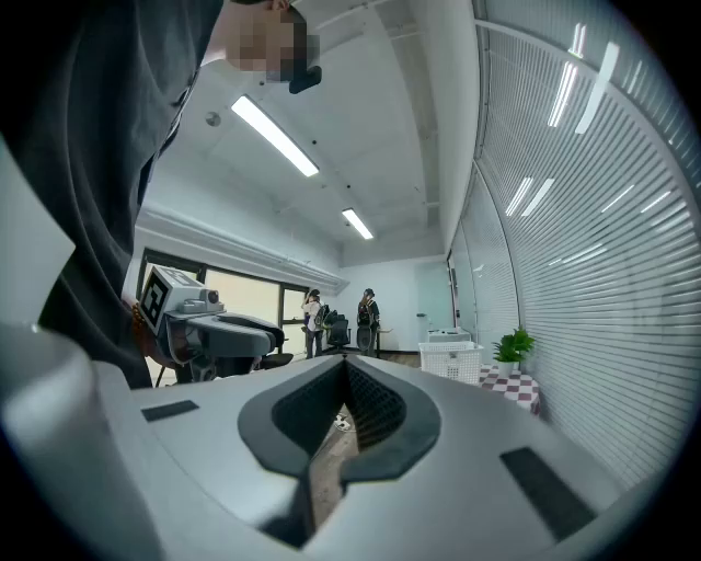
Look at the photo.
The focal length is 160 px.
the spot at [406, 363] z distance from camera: 3.28 meters
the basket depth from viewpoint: 0.75 meters
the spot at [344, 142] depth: 2.05 meters
